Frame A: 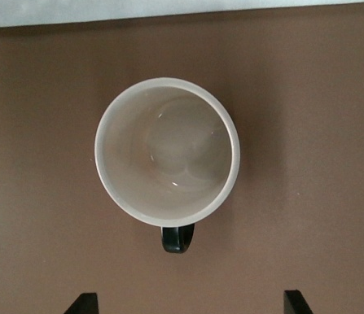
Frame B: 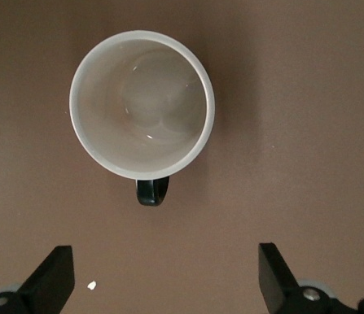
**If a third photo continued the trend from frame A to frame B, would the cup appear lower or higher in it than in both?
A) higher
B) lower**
A) higher

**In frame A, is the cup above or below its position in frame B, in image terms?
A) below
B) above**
A) below

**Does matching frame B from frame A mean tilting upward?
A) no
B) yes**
A) no

